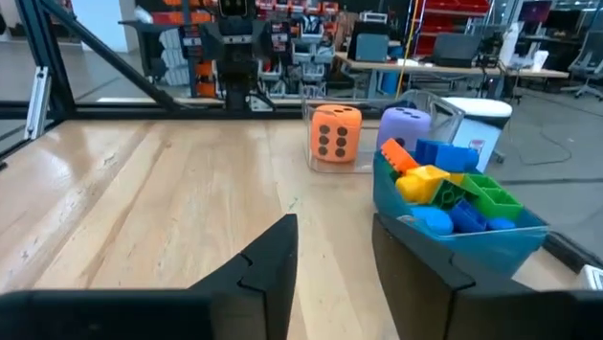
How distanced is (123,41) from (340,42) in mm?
3573

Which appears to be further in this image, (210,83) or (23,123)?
(210,83)

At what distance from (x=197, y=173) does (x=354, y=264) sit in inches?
11.11

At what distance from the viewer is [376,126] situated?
0.73 m

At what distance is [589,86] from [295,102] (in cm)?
599.9

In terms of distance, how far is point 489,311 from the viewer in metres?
0.05

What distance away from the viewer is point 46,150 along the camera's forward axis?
522mm

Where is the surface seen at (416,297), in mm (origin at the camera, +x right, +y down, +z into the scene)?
(27, 30, 72)

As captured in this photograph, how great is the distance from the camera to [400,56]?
2432mm

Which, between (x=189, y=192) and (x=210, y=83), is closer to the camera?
(x=189, y=192)

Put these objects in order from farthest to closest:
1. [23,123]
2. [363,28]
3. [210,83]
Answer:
[210,83], [363,28], [23,123]

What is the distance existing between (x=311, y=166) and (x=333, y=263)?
224 millimetres

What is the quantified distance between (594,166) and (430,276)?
3.64 metres

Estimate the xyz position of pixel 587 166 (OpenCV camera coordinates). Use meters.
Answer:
(2.495, -0.034, 2.667)

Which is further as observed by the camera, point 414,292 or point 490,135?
point 490,135

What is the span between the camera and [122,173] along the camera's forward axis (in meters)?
0.47

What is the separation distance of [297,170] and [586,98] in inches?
254.40

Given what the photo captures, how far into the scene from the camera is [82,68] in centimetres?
399.6

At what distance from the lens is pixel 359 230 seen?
375mm

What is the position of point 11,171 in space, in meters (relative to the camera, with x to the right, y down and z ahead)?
(-0.425, 0.003, 0.454)

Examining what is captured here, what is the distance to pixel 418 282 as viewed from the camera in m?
0.07

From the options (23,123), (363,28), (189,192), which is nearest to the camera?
(189,192)

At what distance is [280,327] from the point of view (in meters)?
0.08
